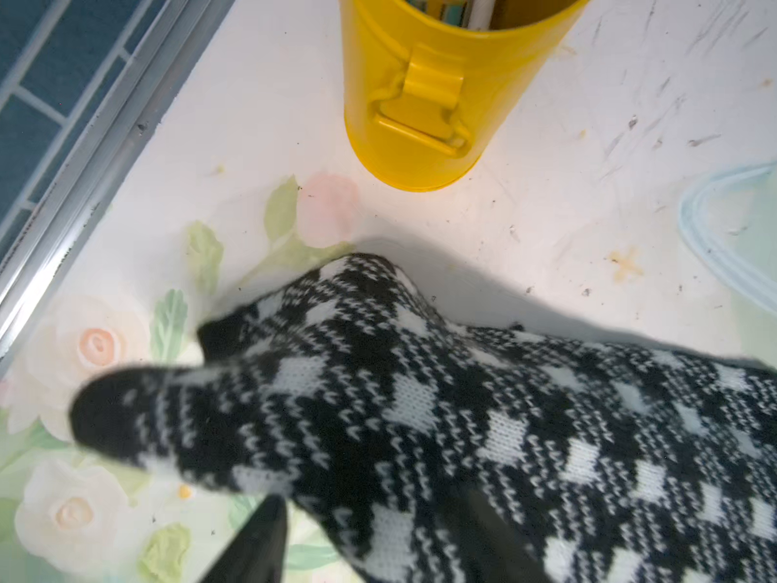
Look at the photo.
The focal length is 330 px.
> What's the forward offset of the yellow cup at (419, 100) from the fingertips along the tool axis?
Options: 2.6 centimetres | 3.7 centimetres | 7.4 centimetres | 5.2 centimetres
7.4 centimetres
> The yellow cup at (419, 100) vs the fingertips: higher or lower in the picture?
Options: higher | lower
higher
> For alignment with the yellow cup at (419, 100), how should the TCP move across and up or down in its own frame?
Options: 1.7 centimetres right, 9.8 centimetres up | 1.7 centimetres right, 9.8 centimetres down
1.7 centimetres right, 9.8 centimetres up
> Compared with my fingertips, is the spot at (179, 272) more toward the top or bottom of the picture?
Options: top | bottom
top
